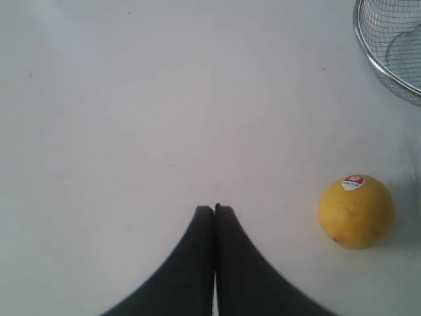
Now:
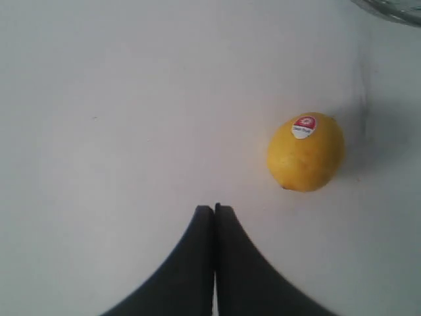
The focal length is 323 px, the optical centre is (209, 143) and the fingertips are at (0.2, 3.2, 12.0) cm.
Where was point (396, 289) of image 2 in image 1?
out of view
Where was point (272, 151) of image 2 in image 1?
[322, 203]
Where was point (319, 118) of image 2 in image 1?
[367, 177]
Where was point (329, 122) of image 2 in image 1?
[377, 183]
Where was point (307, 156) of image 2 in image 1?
[355, 205]
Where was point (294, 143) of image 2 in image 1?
[343, 194]
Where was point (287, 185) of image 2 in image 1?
[337, 236]
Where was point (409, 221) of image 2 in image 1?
out of view
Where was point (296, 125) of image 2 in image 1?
[345, 180]
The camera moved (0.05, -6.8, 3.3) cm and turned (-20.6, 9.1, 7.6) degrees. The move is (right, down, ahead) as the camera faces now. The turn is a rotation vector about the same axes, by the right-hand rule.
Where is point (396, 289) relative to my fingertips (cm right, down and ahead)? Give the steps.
Same point in image 1: out of view, so can't triangulate
Depth by eye ≈ 27.8 cm
Right of the camera ≈ 15.9 cm
Down from the camera ≈ 12.4 cm
From the fingertips = (right, down, depth) − fingertips = (15.9, 12.4, 27.8) − (0.2, 3.2, 12.0) = (15.7, 9.2, 15.8) cm
Between the fingers? no
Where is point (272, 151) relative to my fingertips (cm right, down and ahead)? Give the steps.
Same point in image 1: (322, 203)
Lens distortion: small
With the camera's turn undone = (322, 203) rotated by (20.6, -9.1, -7.6) degrees = (266, 74)
Disparity in y = 74 − 151 = -77 px
Pixels from centre = 74 − 143 = -69 px
Depth = (focal length × move down − pixels from centre × move ahead) / disparity = (323 × (-6.8) − (-69) × 3.3) / (-77) = (-2196.4 − (-227.7)) / (-77) = -1968.7 / (-77) = 25.6 cm
Right of the camera = (x − centre x) × depth / focal length = (272 − 209) × 25.6 / 323 = 5.0 cm
Down from the camera = (y − centre y) × depth / focal length = (151 − 143) × 25.6 / 323 = 0.6 cm
From the fingertips = (right, down, depth) − fingertips = (5.0, 0.6, 25.6) − (0.2, 3.2, 12.0) = (4.8, -2.6, 13.6) cm
Between the fingers? no
